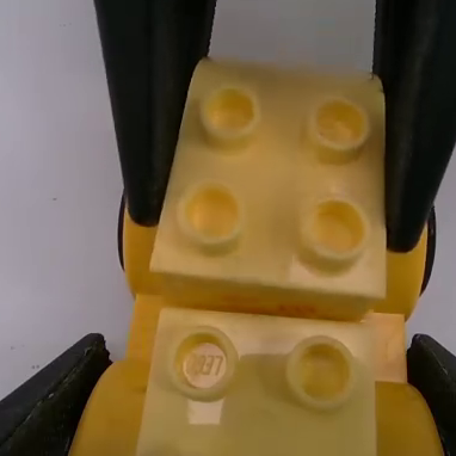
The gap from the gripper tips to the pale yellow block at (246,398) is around 32 mm.
